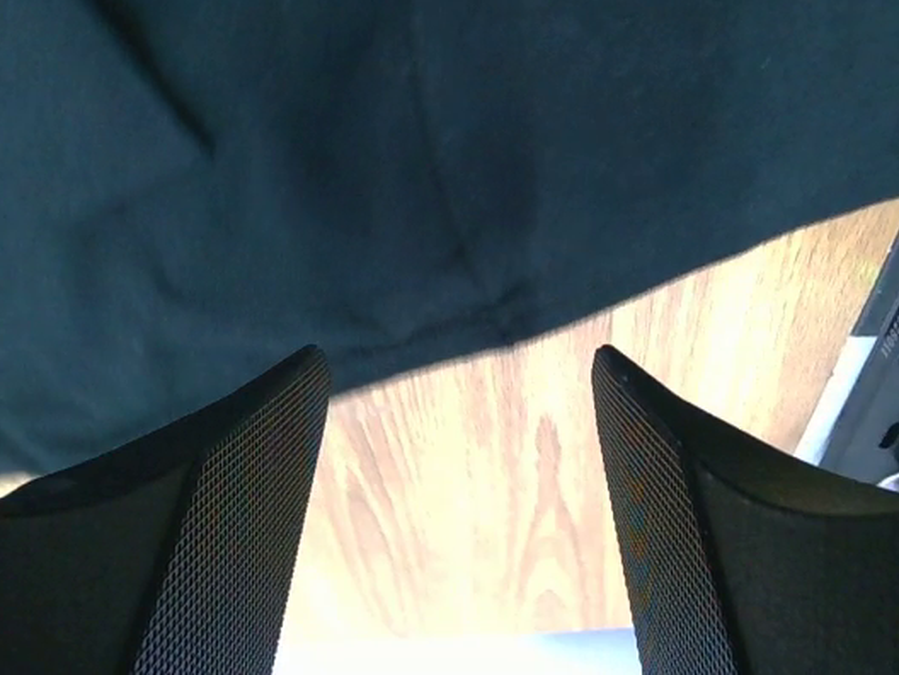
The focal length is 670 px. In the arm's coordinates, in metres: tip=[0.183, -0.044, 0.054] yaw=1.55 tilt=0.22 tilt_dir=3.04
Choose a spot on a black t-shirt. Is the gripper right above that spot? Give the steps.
Black t-shirt: pixel (399, 113)
Going straight down, the gripper lands at: (460, 238)
Error right in the picture ≈ -0.014 m
Error up in the picture ≈ 0.038 m
Picture right, in the arm's axes = (cos(yaw), sin(yaw)) = (cos(1.55), sin(1.55)) = (0.021, 1.000)
Picture up, in the arm's axes = (-sin(yaw), cos(yaw)) = (-1.000, 0.021)
Move = error right × picture right + error up × picture up = -0.014 × (0.021, 1.000) + 0.038 × (-1.000, 0.021) = (-0.038, -0.013) m
New position = tip + move = (0.183, -0.044) + (-0.038, -0.013) = (0.145, -0.057) m
Distance to move = √((-0.038)² + (-0.013)²) = 0.040 m
Lined up (within 0.02 m)? 0.040 ≥ 0.02, so no
